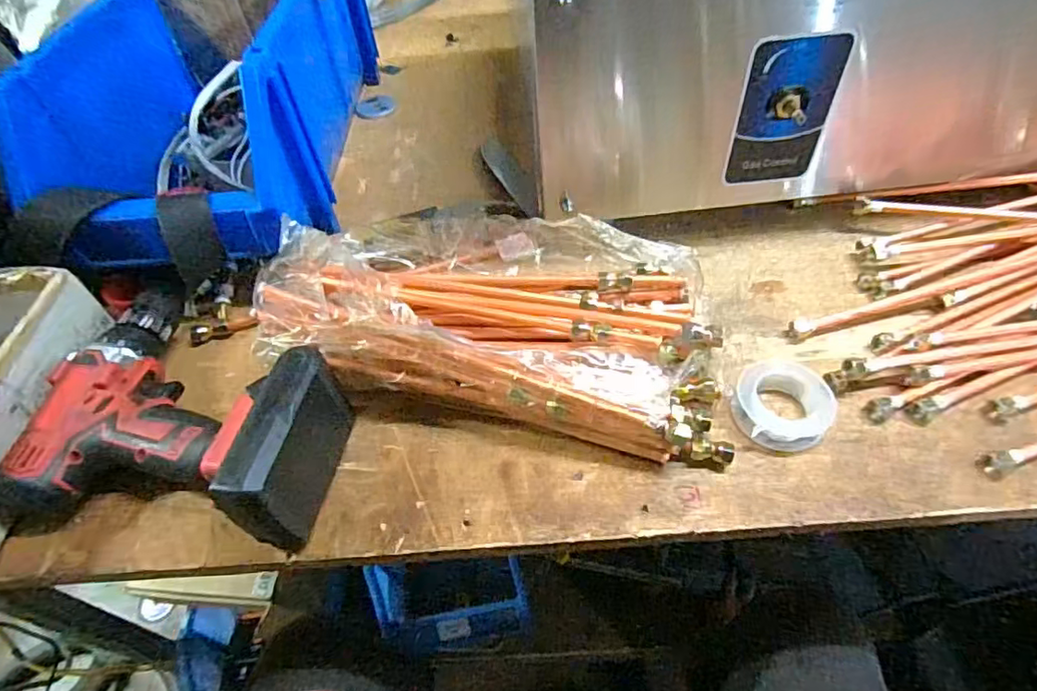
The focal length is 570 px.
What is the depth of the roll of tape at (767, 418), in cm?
38.1
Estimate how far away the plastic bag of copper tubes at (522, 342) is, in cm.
40.1
